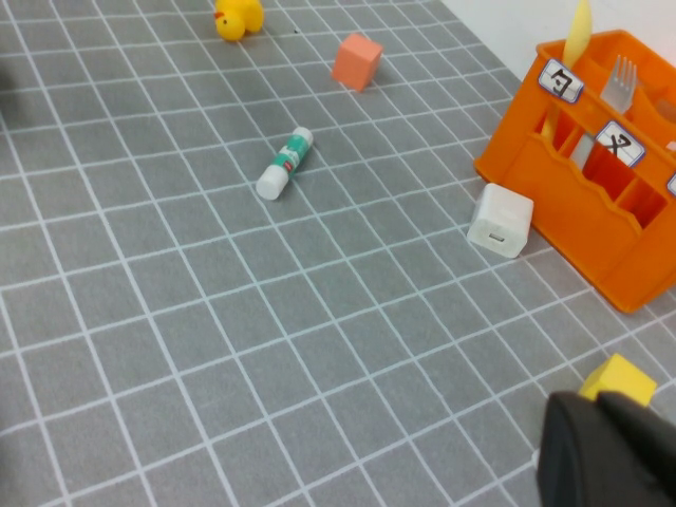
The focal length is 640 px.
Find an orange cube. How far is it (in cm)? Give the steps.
Pixel: (357, 57)
Opposite edges: (345, 84), (367, 39)
Size in the image = √((367 - 345)² + (84 - 39)²) = 50 px
Physical size ≈ 4.8 cm
Depth = focal length · physical size / size in the image = 640 · 4.8 / 50 = 61.4 cm
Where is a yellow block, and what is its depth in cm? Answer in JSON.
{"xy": [618, 375], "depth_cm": 46.4}
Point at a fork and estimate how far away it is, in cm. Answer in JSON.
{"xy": [618, 90], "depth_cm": 50.2}
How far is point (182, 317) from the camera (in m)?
0.432
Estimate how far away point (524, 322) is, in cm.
50.8
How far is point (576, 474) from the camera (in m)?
0.093
